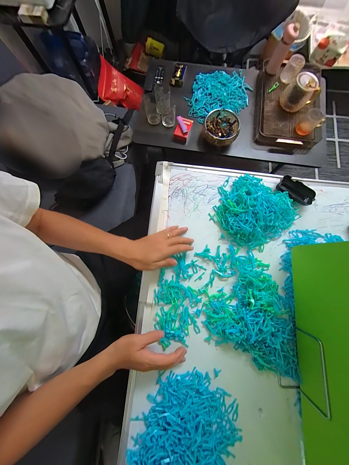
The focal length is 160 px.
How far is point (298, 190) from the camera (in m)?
0.467
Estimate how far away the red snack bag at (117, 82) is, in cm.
98.5
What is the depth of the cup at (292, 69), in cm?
64.2
